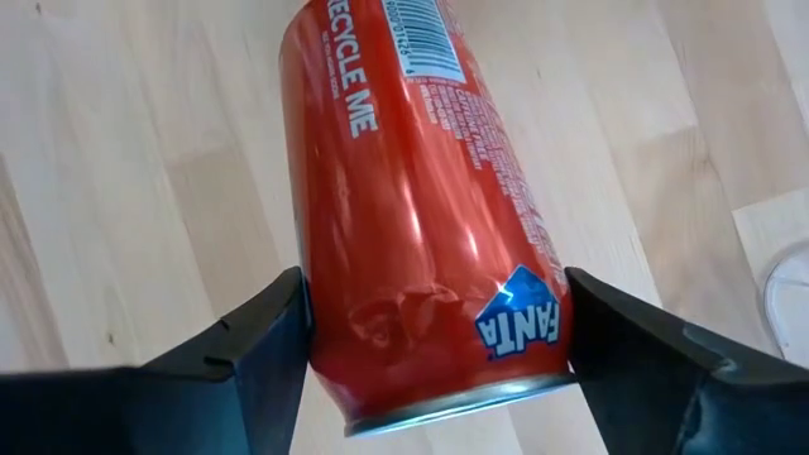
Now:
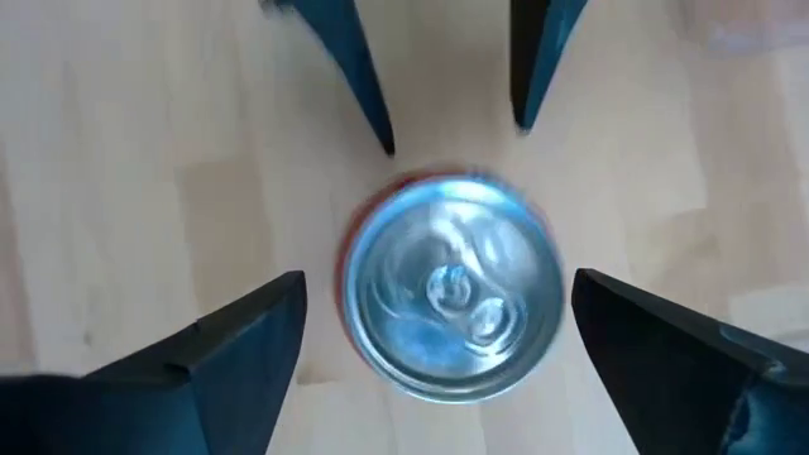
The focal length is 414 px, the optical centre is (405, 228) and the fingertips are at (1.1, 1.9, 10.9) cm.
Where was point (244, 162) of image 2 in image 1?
[229, 151]
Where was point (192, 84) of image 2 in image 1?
[171, 86]
